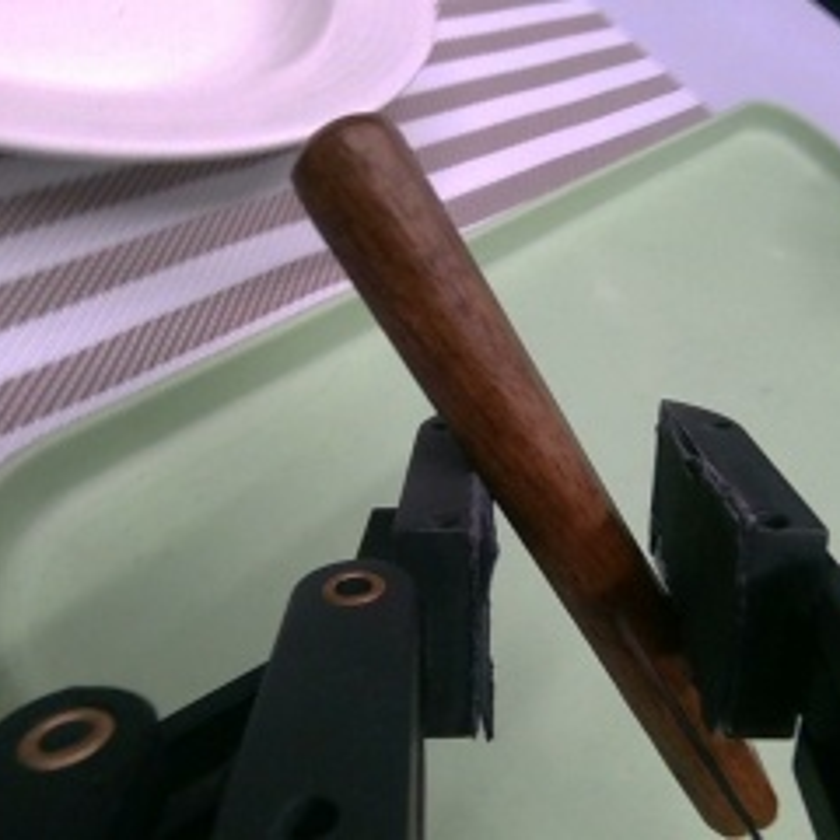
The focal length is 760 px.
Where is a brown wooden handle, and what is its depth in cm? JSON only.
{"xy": [362, 183], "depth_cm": 7.5}
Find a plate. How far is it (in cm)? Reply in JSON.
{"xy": [215, 106], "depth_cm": 18.0}
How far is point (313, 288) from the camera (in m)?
0.195
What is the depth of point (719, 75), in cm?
37.7
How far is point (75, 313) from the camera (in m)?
0.165
